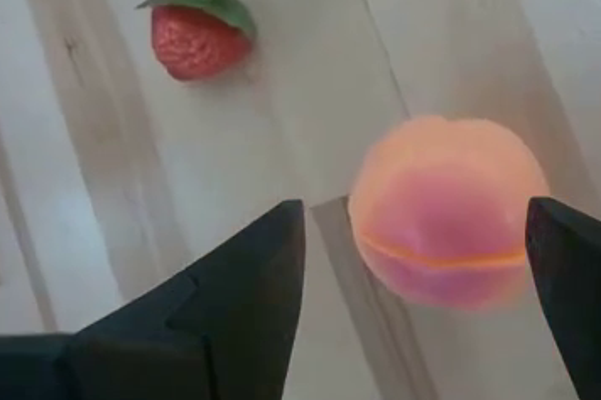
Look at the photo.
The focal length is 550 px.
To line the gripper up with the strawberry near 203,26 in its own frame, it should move 2.4 in left and 1.0 in up.
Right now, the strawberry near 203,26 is 3.8 in from the gripper tips.
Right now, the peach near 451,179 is 0.9 in from the gripper tips.
